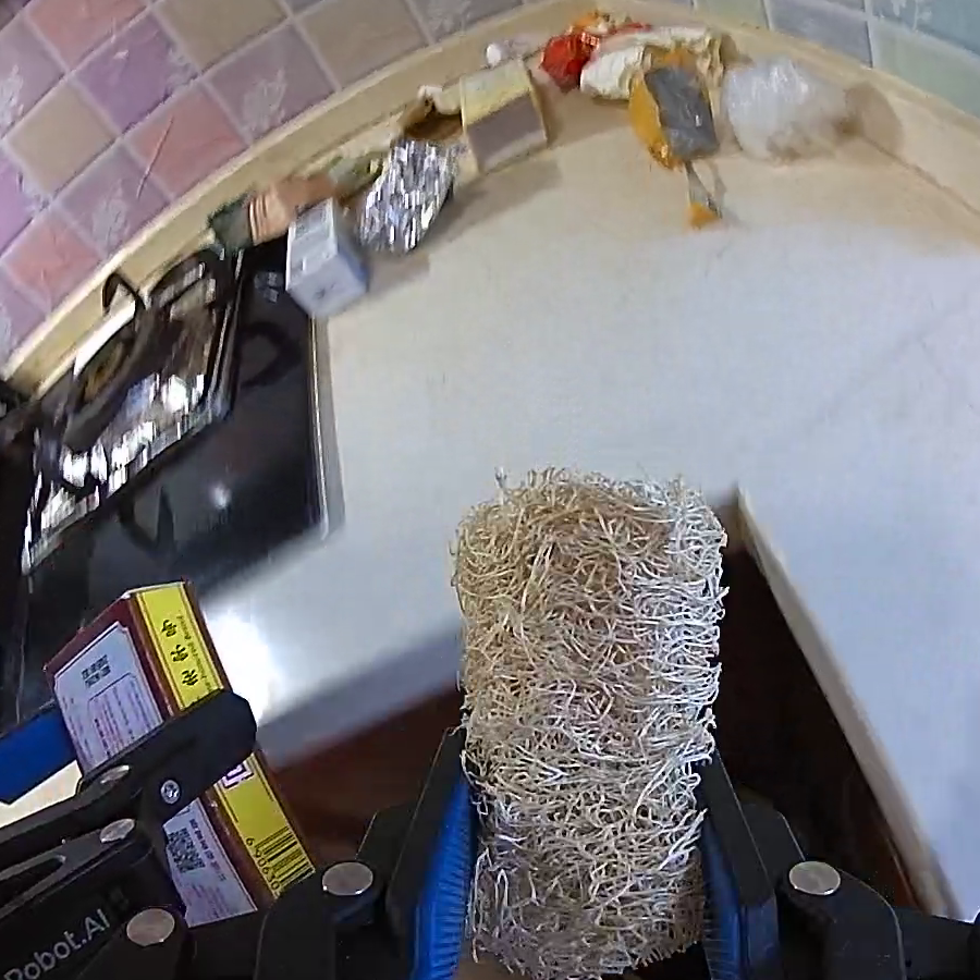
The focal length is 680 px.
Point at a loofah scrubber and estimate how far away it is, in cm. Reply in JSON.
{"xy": [591, 715], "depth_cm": 9.9}
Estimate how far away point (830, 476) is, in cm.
21.8
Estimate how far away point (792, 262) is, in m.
0.266
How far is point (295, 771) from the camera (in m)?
0.276
